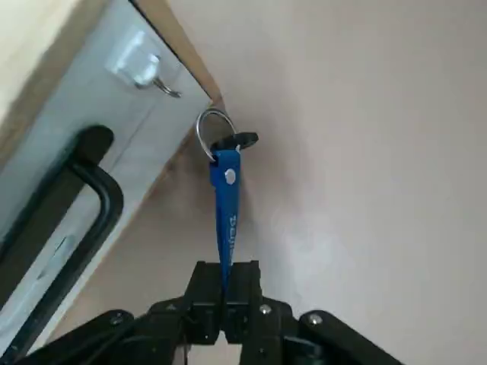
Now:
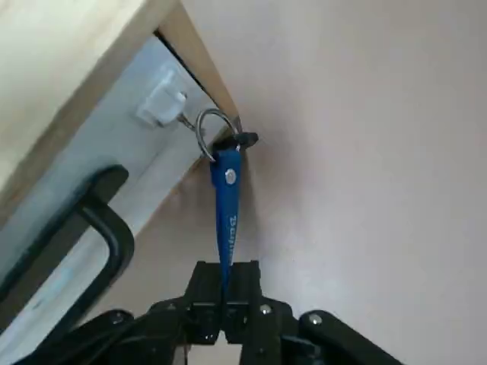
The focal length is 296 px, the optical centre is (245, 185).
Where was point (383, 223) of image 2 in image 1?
[365, 185]
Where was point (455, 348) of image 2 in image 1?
[441, 297]
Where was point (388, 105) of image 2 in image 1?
[359, 72]
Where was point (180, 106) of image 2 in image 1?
[155, 67]
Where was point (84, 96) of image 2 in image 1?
[63, 45]
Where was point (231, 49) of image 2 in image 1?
[207, 32]
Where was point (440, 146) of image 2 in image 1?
[412, 107]
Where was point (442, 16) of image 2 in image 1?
out of view
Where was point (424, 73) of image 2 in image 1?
[391, 39]
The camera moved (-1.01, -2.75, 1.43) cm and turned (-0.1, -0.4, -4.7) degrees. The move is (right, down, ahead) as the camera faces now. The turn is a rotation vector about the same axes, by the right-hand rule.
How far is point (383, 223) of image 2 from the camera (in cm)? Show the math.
In image 1: (365, 185)
Lens distortion: small
Without the rotation = (365, 185) rotated by (0.1, 0.4, 4.7) degrees = (367, 194)
Shift in y = 194 - 223 = -29 px
Pixels from centre = 194 - 185 = 9 px
Depth = (focal length * move down - pixels from centre * move ahead) / shift = (296 * (-2.75) - 9 * 1.43) / (-29) = (-814 - 12.87) / (-29) = -826.87 / (-29) = 28.5 cm
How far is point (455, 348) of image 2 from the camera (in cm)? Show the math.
In image 1: (441, 297)
Lens distortion: small
Without the rotation = (441, 297) rotated by (0.1, 0.4, 4.7) degrees = (434, 313)
Shift in y = 313 - 348 = -35 px
Pixels from centre = 313 - 185 = 128 px
Depth = (focal length * move down - pixels from centre * move ahead) / shift = (296 * (-2.75) - 128 * 1.43) / (-35) = (-814 - 183.04) / (-35) = -997.04 / (-35) = 28.5 cm
